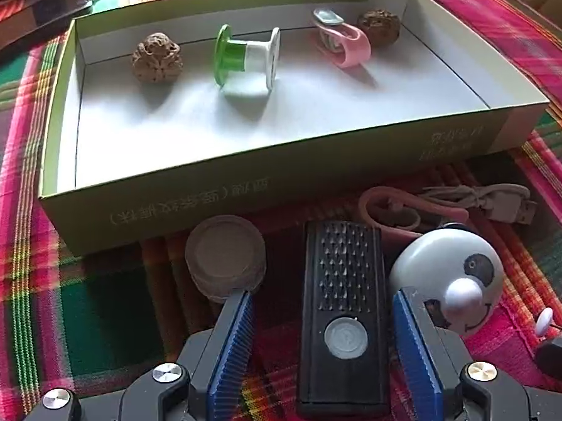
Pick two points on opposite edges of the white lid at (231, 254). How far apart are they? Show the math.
Actual span ≈ 2.7 cm
Endpoints: (189, 270), (263, 242)
Span in the image = √((263 − 189)² + (270 − 242)²) = 79 px
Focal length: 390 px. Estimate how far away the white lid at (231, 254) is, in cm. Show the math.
Distance from the camera = focal length × actual span ÷ span in the image = 390 × 2.7 ÷ 79 = 13.3 cm
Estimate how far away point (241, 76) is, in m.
0.209
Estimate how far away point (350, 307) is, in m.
0.114
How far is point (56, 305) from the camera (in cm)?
11.7
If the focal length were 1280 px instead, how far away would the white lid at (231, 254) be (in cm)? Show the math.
Distance from the camera = focal length × actual span ÷ span in the image = 1280 × 2.7 ÷ 79 = 43.7 cm
